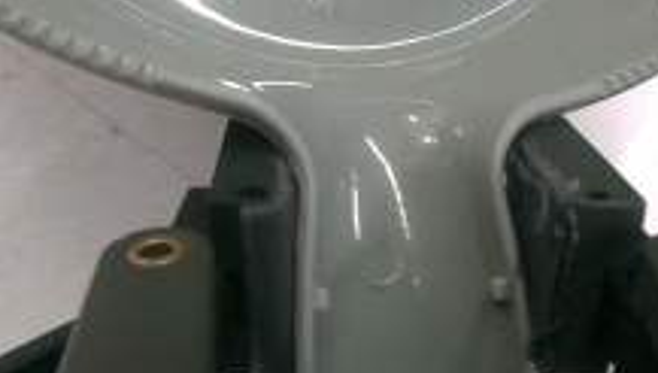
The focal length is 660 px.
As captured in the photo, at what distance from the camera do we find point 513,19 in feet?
0.42

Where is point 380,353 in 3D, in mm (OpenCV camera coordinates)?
(7, 22, 87)

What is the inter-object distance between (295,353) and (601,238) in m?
0.04

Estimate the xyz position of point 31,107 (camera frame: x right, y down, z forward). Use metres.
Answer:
(-0.077, -0.020, 0.173)

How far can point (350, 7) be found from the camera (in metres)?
0.13

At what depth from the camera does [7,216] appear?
16.0cm

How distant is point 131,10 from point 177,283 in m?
0.06

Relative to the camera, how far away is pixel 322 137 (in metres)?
0.10

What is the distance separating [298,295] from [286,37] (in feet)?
0.18

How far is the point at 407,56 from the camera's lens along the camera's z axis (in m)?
0.12

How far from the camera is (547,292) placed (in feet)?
0.28

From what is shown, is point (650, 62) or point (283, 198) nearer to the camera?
point (283, 198)

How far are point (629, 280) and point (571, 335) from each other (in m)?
0.01

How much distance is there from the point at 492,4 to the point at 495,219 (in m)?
0.06

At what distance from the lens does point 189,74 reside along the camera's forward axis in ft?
0.31

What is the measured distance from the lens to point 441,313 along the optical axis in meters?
0.09

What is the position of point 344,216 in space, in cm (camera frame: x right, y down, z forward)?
(0.2, 0.4, 9.5)

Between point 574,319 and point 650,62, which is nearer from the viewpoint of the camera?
point 574,319

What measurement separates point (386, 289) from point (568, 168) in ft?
0.10

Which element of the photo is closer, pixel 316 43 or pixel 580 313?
pixel 580 313

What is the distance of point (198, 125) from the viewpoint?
182mm
